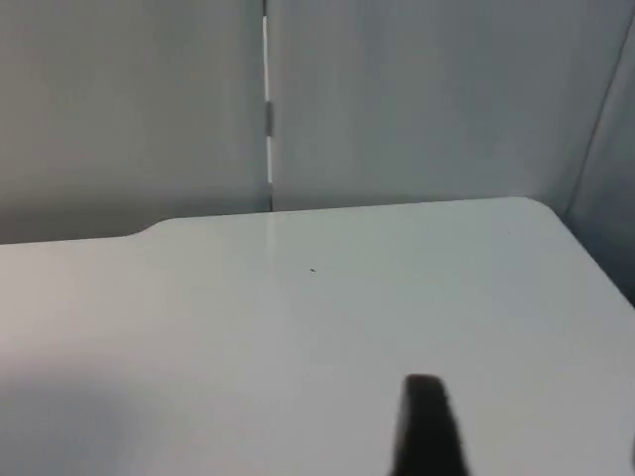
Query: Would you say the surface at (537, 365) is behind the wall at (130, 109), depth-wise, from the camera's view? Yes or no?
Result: No
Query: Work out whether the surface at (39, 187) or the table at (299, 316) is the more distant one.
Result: The surface at (39, 187)
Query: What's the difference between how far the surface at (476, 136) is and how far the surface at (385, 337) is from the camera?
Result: About 14.2 cm
